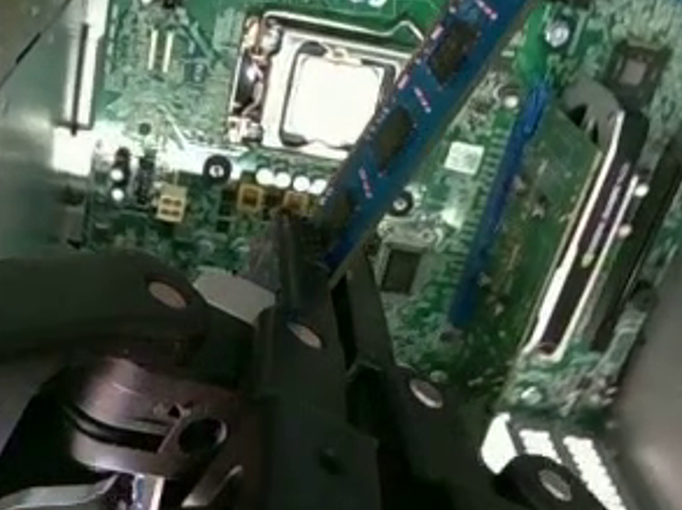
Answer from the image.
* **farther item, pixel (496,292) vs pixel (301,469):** Pixel (496,292).
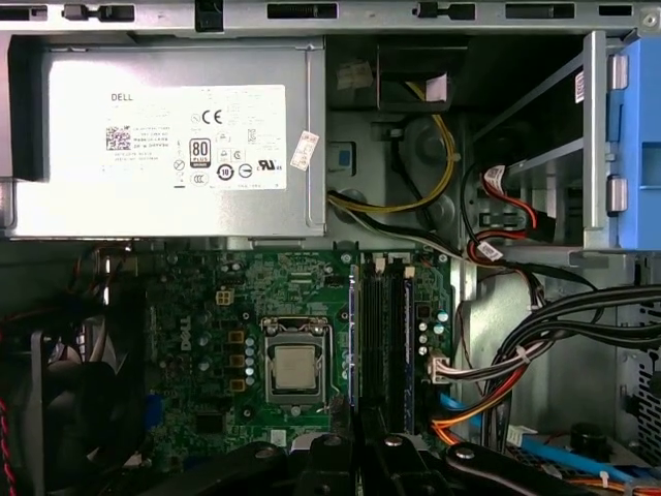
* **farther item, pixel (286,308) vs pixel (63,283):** Pixel (286,308).
